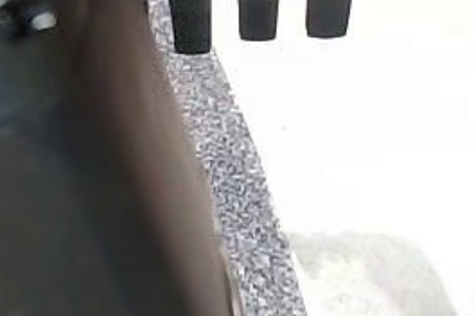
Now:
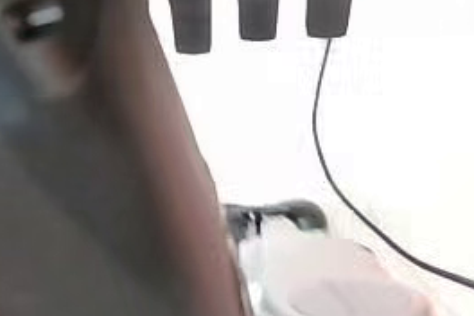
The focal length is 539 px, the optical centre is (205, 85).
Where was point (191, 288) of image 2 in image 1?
on the gripper
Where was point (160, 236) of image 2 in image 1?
on the gripper
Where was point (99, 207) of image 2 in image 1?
on the gripper
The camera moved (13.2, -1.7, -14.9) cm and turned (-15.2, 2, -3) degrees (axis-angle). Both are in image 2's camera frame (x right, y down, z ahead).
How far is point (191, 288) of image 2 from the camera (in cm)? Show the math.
Same point in image 1: it moves with the camera, so can't triangulate
Depth by eye ≈ 7.5 cm
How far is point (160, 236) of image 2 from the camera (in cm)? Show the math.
Same point in image 1: it moves with the camera, so can't triangulate
Depth by eye ≈ 6.9 cm
